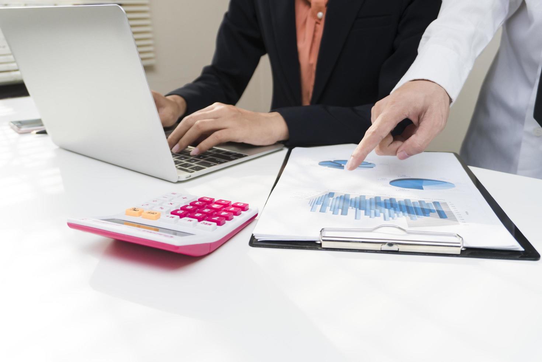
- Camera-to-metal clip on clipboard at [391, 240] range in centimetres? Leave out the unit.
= 48
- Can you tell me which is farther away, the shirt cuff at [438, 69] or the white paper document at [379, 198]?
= shirt cuff
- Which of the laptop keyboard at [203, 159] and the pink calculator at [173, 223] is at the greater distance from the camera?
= laptop keyboard
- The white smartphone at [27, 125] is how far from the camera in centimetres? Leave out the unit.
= 90
